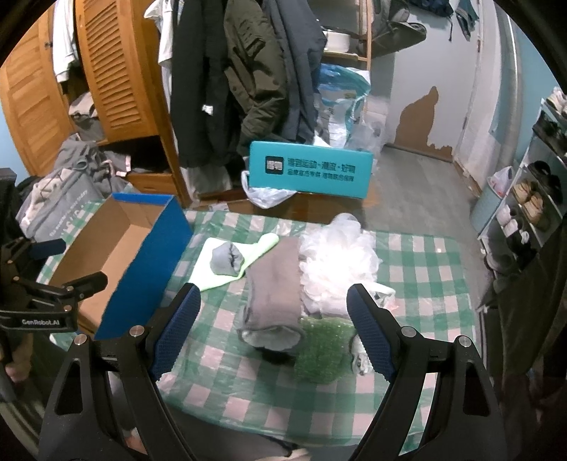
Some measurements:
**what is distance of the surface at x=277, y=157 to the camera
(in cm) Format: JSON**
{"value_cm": 57.9}

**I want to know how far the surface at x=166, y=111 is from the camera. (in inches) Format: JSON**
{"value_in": 28.7}

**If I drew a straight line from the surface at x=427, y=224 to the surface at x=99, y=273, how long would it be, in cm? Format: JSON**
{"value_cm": 123.4}

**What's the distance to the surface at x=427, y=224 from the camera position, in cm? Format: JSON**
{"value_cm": 93.1}

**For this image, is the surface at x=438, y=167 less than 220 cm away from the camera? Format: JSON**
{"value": true}

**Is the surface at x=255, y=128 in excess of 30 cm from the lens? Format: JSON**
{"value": true}

